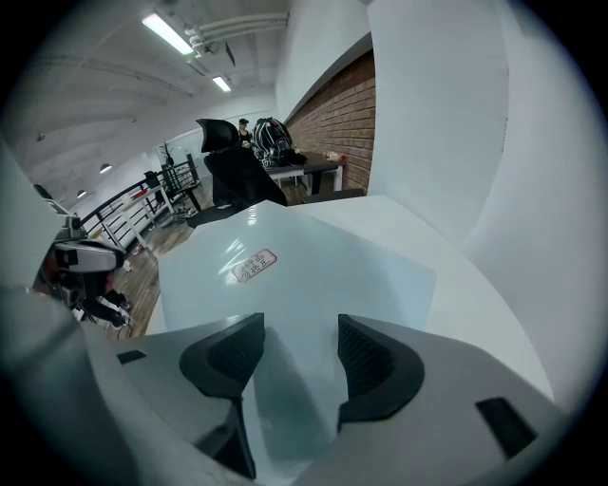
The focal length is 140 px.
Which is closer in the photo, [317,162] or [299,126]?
[317,162]

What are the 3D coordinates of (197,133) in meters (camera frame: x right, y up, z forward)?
(-3.426, 3.572, 3.314)

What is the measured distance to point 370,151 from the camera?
2.319 ft

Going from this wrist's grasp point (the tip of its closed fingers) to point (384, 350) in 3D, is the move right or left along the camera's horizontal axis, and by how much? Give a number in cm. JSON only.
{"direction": "right", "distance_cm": 4.1}

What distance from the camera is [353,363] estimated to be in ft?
0.218

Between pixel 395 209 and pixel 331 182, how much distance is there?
966mm

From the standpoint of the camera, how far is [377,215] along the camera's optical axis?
1.097ft

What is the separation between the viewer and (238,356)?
0.207ft

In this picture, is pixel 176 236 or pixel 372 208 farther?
pixel 176 236

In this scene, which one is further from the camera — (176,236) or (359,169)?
(176,236)

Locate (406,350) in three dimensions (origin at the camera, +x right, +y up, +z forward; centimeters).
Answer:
(4.1, -4.3, 4.2)

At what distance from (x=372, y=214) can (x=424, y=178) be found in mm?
167

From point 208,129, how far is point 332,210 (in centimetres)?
68.7

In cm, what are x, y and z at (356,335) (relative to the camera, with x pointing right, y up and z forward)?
(2.9, -4.9, 6.6)

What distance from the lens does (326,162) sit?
989mm

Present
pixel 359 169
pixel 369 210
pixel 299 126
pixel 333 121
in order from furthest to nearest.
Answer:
pixel 299 126
pixel 333 121
pixel 359 169
pixel 369 210

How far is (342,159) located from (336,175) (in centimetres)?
13.1

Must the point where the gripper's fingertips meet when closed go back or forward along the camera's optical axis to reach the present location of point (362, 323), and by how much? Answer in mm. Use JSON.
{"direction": "back", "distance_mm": 34}

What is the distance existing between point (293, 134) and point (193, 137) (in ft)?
11.706

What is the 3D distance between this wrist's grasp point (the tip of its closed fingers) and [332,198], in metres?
0.467

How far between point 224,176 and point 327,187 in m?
0.972

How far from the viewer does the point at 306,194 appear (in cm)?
247.2

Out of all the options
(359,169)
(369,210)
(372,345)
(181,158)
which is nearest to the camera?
(372,345)

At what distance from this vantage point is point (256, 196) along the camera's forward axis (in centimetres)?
73.5

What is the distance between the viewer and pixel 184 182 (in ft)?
11.191

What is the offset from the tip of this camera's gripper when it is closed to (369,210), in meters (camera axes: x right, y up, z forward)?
(0.184, 0.142, 0.252)

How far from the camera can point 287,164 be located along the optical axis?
101.6 centimetres
